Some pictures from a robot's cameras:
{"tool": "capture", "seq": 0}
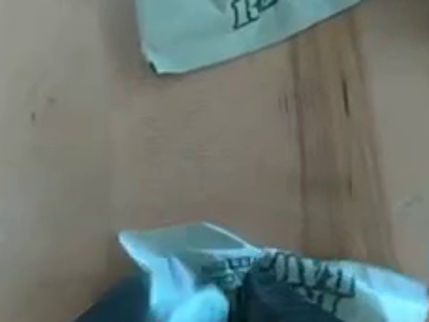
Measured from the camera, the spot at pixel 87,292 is 10.6 cm away.
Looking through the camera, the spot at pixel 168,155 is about 11.0 cm away.
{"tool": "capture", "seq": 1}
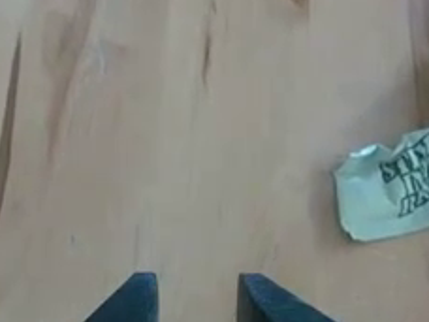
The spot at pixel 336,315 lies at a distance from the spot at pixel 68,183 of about 7.8 cm.
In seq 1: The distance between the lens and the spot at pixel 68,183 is 16.2 cm.
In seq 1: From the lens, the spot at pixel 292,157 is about 17.6 cm away.
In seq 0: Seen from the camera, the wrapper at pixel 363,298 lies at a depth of 10.6 cm.
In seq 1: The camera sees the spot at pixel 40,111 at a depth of 16.9 cm.
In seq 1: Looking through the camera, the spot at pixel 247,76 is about 18.4 cm away.
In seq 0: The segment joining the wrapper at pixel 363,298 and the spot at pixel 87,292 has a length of 4.8 cm.
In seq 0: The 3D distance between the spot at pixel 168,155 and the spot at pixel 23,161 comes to 2.6 cm.
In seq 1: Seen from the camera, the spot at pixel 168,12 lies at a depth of 18.9 cm.
